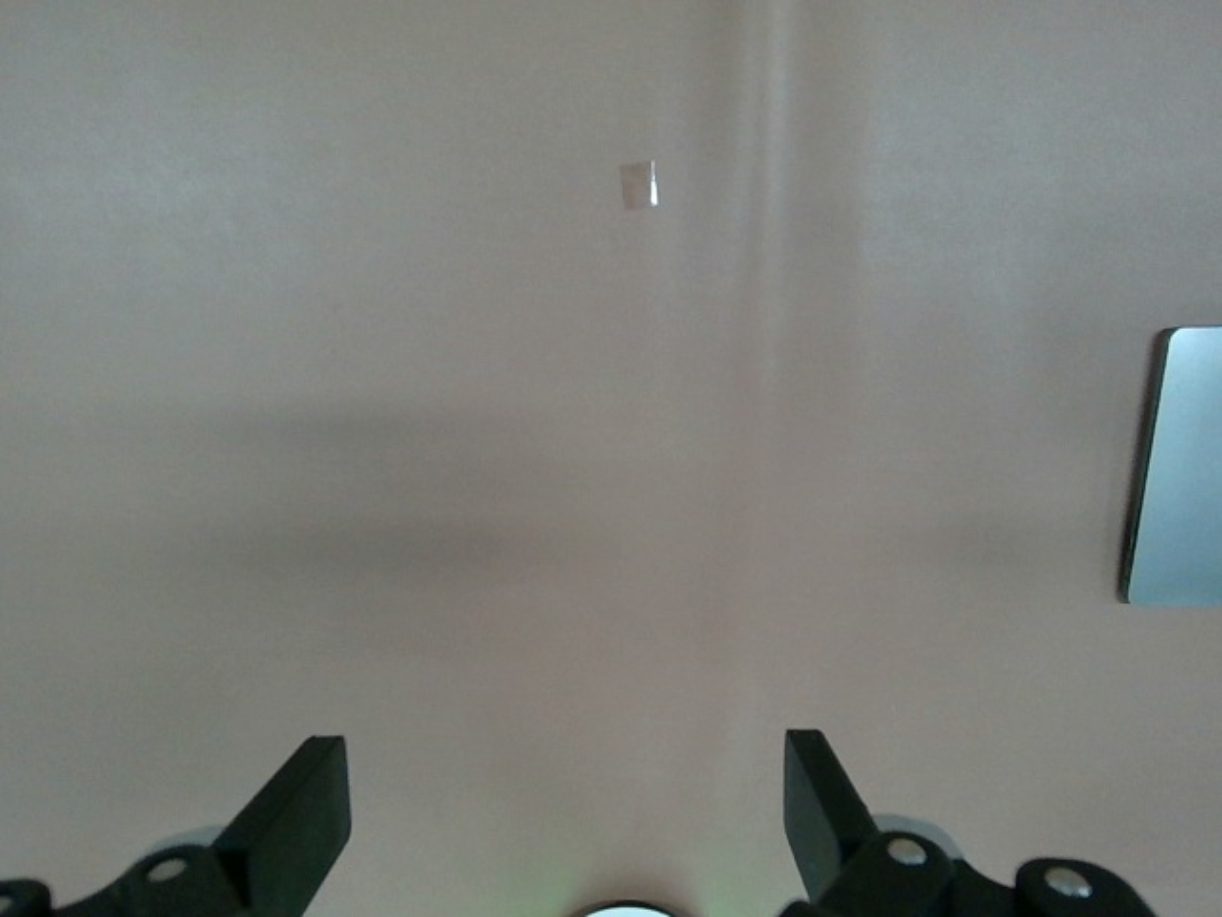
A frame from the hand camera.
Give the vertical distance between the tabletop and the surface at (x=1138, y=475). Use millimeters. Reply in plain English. Measured up from the tabletop, the surface at (x=1138, y=475) is at 0 millimeters.
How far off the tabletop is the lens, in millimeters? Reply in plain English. The camera is 539 millimeters above the tabletop.
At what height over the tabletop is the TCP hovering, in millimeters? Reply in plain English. To bring its tips level with the tabletop, the hand must descend 395 millimeters.
